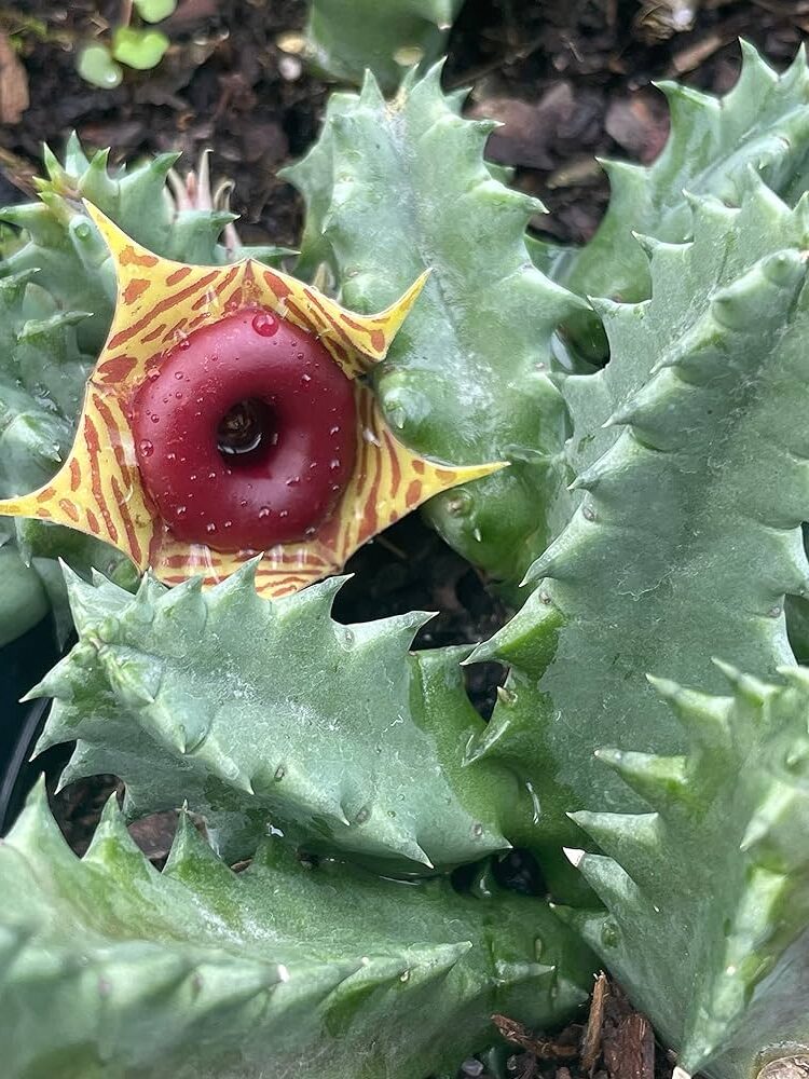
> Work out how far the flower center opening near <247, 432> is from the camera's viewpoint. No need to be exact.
15 centimetres
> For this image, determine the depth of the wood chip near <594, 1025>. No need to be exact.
14 centimetres
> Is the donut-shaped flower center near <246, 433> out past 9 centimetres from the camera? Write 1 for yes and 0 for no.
1
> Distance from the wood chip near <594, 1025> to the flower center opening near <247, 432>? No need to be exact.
6 centimetres
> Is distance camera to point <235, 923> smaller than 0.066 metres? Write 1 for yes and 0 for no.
0
